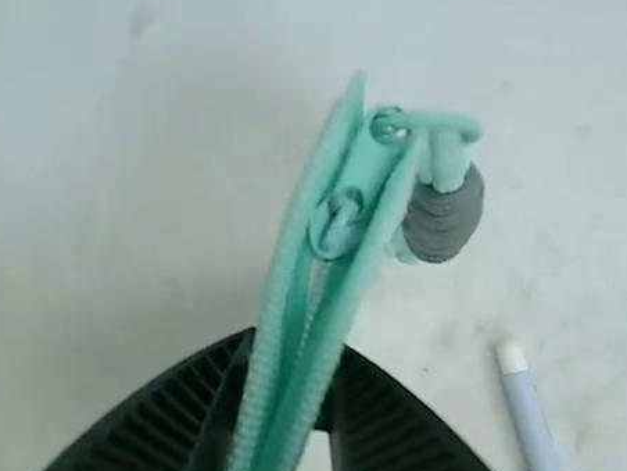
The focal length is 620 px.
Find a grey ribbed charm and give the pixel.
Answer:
(445, 217)

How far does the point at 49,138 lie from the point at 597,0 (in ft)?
0.99

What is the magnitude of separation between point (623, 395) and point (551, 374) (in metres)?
0.03

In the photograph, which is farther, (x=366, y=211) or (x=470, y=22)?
(x=470, y=22)

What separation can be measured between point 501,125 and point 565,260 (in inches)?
2.91

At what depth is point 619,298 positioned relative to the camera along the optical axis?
293 mm

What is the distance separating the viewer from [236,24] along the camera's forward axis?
1.155 ft

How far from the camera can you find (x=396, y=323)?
30.3 cm

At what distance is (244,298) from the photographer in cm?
31.6

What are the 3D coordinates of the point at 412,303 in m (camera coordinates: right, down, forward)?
(0.048, 0.033, 0.304)

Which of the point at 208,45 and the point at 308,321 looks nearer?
the point at 308,321

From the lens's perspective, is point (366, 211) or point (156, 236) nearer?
point (366, 211)

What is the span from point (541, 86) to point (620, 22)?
5.1 cm

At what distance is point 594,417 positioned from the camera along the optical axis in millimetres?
283

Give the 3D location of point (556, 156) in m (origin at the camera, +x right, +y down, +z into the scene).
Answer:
(0.120, -0.039, 0.310)

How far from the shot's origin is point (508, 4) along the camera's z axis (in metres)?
0.33

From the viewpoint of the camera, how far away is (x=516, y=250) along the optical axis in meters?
0.30

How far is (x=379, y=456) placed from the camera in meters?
0.10
